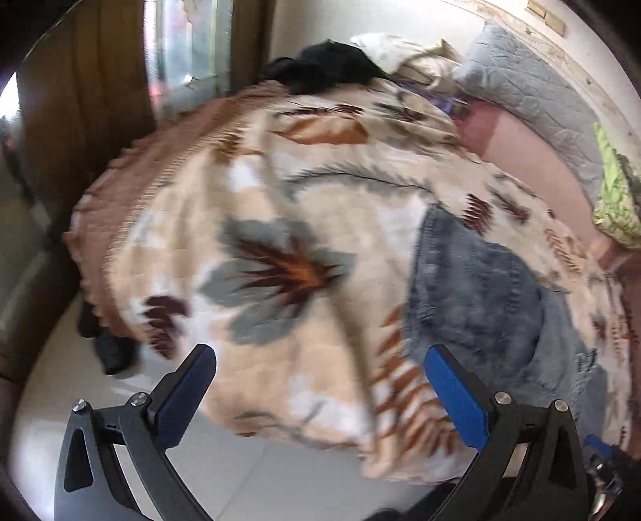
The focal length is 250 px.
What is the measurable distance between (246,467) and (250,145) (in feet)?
2.083

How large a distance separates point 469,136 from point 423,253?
607 millimetres

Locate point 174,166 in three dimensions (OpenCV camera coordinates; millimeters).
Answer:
(-179, -135, 243)

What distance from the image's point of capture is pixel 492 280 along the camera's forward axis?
0.191 m

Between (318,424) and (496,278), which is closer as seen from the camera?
(318,424)

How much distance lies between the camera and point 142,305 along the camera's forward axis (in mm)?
186

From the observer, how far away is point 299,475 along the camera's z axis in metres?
0.431

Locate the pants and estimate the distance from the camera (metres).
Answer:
(480, 296), 0.183 metres

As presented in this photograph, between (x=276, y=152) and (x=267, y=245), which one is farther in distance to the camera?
(x=276, y=152)

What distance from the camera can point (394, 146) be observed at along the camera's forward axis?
1.215 feet

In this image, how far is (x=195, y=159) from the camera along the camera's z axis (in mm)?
245

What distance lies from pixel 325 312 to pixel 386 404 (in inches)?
3.40

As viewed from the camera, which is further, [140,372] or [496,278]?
[140,372]

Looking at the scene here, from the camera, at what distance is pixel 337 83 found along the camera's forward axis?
51.8 centimetres

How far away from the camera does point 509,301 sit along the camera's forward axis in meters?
0.179

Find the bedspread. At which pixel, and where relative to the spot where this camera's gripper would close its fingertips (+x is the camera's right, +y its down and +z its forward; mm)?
(280,240), offset (-32, -63, 67)

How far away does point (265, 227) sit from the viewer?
8.06 inches

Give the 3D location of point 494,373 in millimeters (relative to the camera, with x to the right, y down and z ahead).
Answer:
(142, 79, 150)

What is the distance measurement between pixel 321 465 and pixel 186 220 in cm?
57.2

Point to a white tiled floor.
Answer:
(171, 465)
